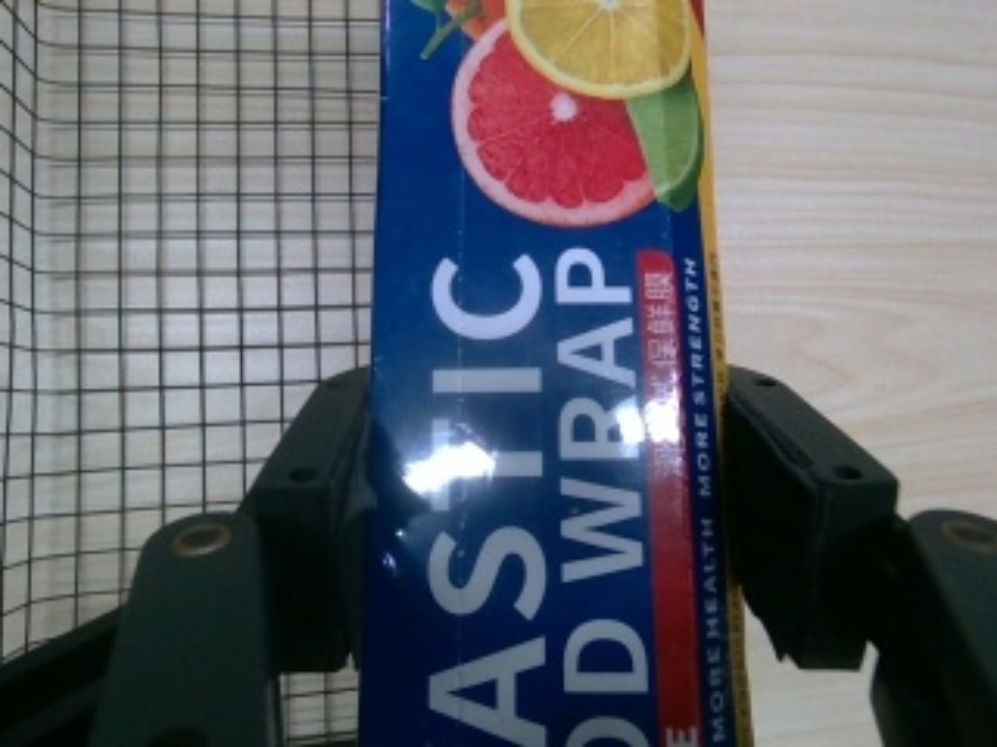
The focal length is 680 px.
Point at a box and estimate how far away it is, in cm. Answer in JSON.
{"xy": [556, 605], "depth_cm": 7.0}
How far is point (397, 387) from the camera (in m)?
0.075
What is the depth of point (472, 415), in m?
0.074
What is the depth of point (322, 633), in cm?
7.3
